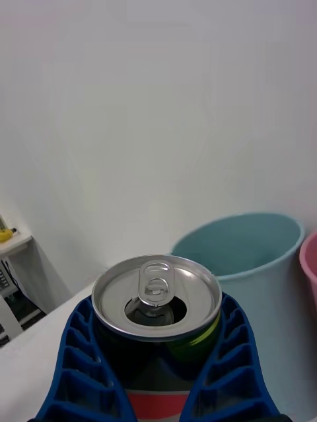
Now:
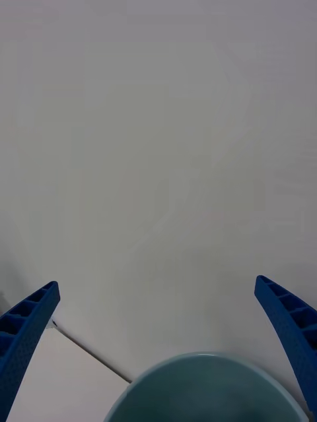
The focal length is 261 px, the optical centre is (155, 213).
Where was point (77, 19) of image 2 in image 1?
[150, 14]
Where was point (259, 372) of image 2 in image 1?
[271, 213]
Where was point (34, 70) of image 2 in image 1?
[116, 53]
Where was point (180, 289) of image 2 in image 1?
[217, 181]
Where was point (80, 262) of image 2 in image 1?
[140, 193]
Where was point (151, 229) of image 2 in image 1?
[196, 142]
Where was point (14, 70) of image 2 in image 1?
[100, 56]
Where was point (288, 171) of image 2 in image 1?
[274, 74]
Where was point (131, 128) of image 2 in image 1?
[183, 74]
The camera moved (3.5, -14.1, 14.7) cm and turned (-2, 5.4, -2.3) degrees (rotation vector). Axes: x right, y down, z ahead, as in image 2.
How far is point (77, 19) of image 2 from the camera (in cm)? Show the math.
Match in image 1: (150, 14)
Lens distortion: too large to triangulate
Depth ≈ 21.1 cm
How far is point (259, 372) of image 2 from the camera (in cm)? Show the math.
Match in image 1: (271, 213)
Lens distortion: too large to triangulate
Depth ≈ 21.5 cm
